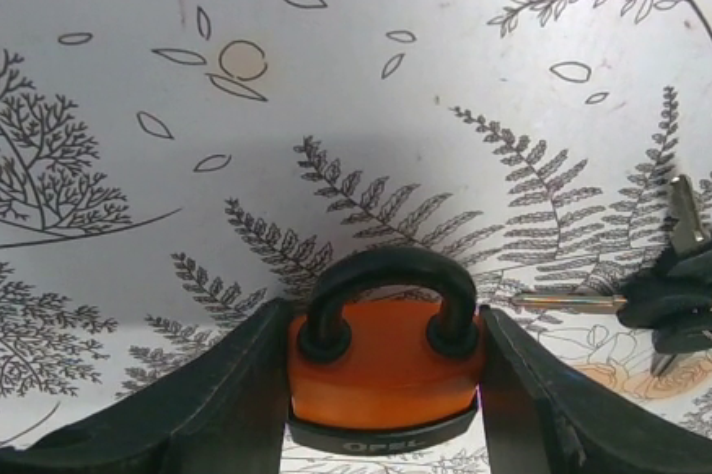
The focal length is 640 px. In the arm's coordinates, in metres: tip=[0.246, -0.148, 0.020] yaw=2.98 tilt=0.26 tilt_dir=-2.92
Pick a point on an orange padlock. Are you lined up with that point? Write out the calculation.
Orange padlock: pixel (383, 372)
Going straight down, the gripper lands at: (385, 320)
Error right in the picture ≈ -0.004 m
Error up in the picture ≈ 0.007 m (as if seen from straight overhead; perspective puts the point's pixel below the landing spot)
Picture right, in the arm's axes = (cos(yaw), sin(yaw)) = (cos(2.98), sin(2.98)) = (-0.987, 0.161)
Picture up, in the arm's axes = (-sin(yaw), cos(yaw)) = (-0.161, -0.987)
Move = error right × picture right + error up × picture up = -0.004 × (-0.987, 0.161) + 0.007 × (-0.161, -0.987) = (0.003, -0.008) m
New position = tip + move = (0.246, -0.148) + (0.003, -0.008) = (0.249, -0.156) m
Distance to move = √(0.003² + (-0.008)²) = 0.009 m
Lined up (within 0.02 m)? 0.009 < 0.02, so yes
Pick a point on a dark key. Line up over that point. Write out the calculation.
Dark key: pixel (655, 298)
Going straight down, the gripper lands at: (385, 320)
Error right in the picture ≈ 0.071 m
Error up in the picture ≈ -0.008 m (as if seen from straight overhead; perspective puts the point's pixel above the landing spot)
Picture right, in the arm's axes = (cos(yaw), sin(yaw)) = (cos(2.98), sin(2.98)) = (-0.987, 0.161)
Picture up, in the arm's axes = (-sin(yaw), cos(yaw)) = (-0.161, -0.987)
Move = error right × picture right + error up × picture up = 0.071 × (-0.987, 0.161) + (-0.008) × (-0.161, -0.987) = (-0.069, 0.019) m
New position = tip + move = (0.246, -0.148) + (-0.069, 0.019) = (0.177, -0.129) m
Distance to move = √((-0.069)² + 0.019²) = 0.072 m
Lined up to begin with (within 0.02 m)? 0.072 ≥ 0.02, so no
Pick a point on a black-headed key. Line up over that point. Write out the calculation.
Black-headed key: pixel (676, 336)
Going straight down, the gripper lands at: (385, 320)
Error right in the picture ≈ 0.079 m
Error up in the picture ≈ -0.021 m
Picture right, in the arm's axes = (cos(yaw), sin(yaw)) = (cos(2.98), sin(2.98)) = (-0.987, 0.161)
Picture up, in the arm's axes = (-sin(yaw), cos(yaw)) = (-0.161, -0.987)
Move = error right × picture right + error up × picture up = 0.079 × (-0.987, 0.161) + (-0.021) × (-0.161, -0.987) = (-0.075, 0.033) m
New position = tip + move = (0.246, -0.148) + (-0.075, 0.033) = (0.171, -0.115) m
Distance to move = √((-0.075)² + 0.033²) = 0.082 m
Lined up to begin with (within 0.02 m)? 0.082 ≥ 0.02, so no
